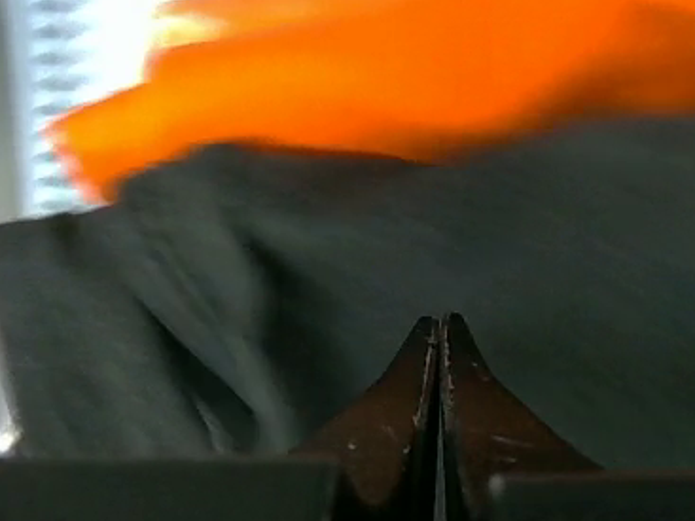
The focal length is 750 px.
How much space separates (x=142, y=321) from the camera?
19.4cm

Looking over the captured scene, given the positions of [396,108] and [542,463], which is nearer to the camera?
[542,463]

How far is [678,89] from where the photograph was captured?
0.586 feet

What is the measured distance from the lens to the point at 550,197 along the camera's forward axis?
0.183 meters

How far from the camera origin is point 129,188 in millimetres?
190

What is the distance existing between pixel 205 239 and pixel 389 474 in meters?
0.120

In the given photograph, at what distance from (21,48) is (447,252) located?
0.805 feet

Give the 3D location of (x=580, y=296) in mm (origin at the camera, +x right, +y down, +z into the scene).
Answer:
(59, 9, 184)

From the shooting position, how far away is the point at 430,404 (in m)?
0.102

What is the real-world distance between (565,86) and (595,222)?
3.5cm

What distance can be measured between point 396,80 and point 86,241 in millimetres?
87

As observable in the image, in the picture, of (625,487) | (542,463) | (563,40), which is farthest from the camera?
(563,40)

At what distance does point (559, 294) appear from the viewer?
0.184m

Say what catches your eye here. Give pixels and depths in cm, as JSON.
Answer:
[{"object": "orange garment", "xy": [584, 46], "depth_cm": 17.8}, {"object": "trousers", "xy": [622, 294], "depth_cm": 18.3}]

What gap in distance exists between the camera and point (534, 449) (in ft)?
0.269

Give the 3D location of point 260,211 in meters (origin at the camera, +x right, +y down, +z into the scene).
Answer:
(-0.021, -0.012, 0.183)

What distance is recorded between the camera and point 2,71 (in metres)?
0.353
